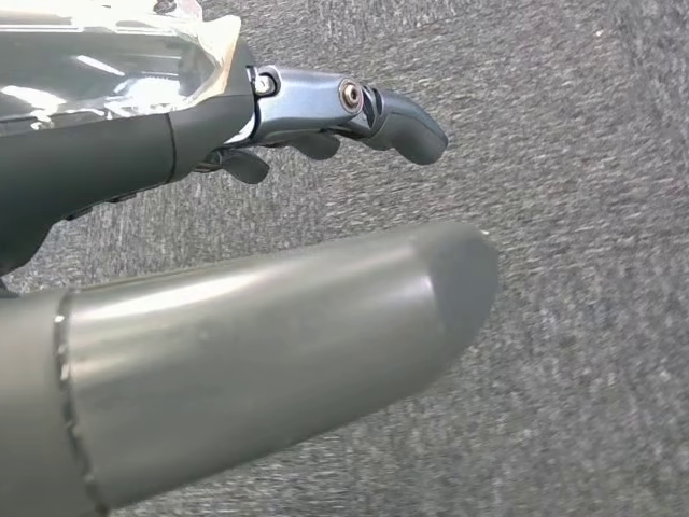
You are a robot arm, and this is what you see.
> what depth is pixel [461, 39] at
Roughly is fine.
16 inches
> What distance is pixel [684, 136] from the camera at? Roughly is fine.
13 inches
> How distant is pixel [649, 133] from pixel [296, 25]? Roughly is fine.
13 inches
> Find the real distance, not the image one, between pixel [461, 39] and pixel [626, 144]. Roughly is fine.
6 inches
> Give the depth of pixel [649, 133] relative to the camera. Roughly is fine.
14 inches
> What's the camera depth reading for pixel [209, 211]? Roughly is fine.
16 inches
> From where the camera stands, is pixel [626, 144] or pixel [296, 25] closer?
pixel [626, 144]
